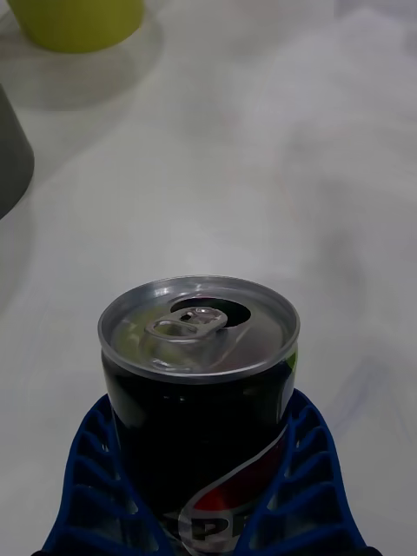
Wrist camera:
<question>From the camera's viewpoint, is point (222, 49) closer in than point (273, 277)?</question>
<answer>no</answer>
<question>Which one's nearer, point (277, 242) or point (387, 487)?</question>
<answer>point (387, 487)</answer>
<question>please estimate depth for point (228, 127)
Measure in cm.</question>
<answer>approximately 35 centimeters</answer>
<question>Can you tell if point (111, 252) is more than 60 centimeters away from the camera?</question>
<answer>no</answer>
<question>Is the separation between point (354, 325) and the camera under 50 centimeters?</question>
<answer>yes</answer>
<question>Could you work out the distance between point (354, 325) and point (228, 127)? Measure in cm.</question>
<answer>approximately 23 centimeters</answer>
